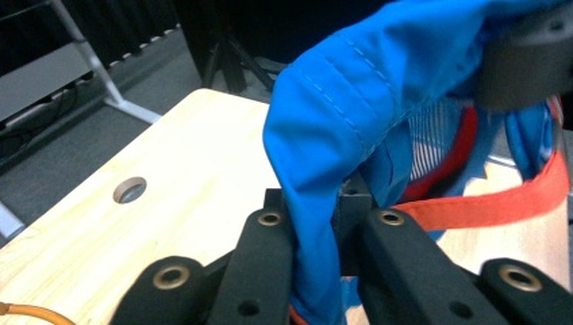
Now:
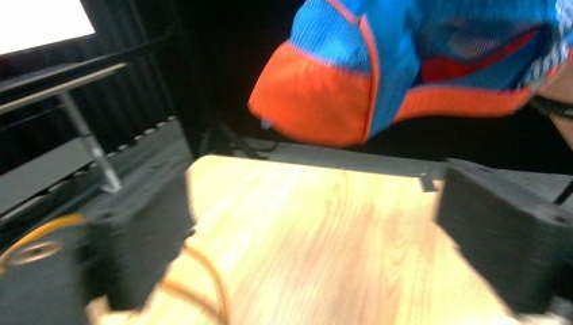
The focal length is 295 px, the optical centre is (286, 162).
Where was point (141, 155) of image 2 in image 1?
[146, 66]
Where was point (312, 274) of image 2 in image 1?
hidden
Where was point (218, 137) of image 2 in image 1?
[227, 54]
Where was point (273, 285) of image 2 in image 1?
hidden
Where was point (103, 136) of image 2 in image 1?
[101, 42]
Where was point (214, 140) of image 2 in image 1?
[222, 57]
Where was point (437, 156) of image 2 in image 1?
hidden
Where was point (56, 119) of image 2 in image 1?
[47, 17]
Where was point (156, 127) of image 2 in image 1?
[163, 35]
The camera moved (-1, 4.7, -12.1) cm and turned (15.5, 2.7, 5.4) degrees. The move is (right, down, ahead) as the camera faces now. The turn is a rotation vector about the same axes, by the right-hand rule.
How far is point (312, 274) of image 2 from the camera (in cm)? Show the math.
Match in image 1: hidden, so can't triangulate
Depth ≈ 39.1 cm
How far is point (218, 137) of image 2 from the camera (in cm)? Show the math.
Match in image 1: (227, 54)
Lens distortion: small
Corrected for the turn = (227, 54) rotated by (-15.5, -2.7, -5.4) degrees = (210, 144)
Disparity in x = 210 − 218 = -8 px, too small to triangulate
Depth ≈ 166.5 cm
